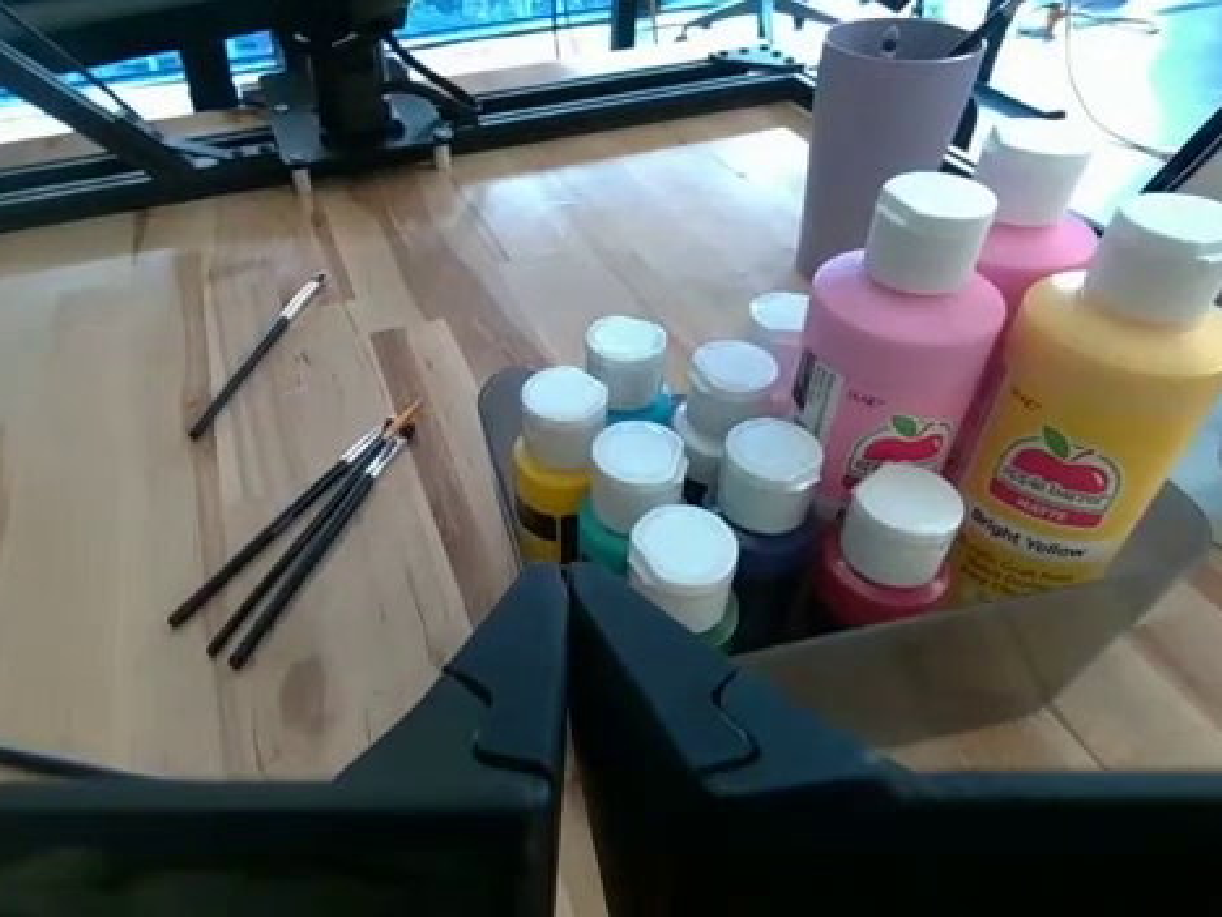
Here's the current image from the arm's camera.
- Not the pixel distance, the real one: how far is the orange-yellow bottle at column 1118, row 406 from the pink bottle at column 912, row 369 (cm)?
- 4.8 centimeters
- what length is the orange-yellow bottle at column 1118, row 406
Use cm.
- 12.4 centimeters
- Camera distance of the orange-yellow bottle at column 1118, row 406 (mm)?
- 209 millimeters
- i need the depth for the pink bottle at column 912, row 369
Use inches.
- 8.8 inches
